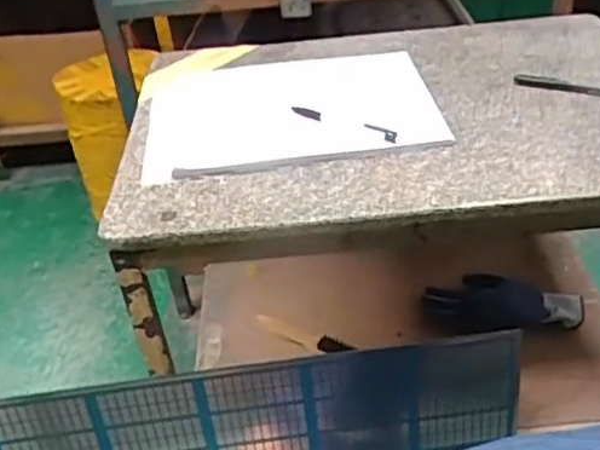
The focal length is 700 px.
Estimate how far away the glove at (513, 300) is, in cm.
103.4
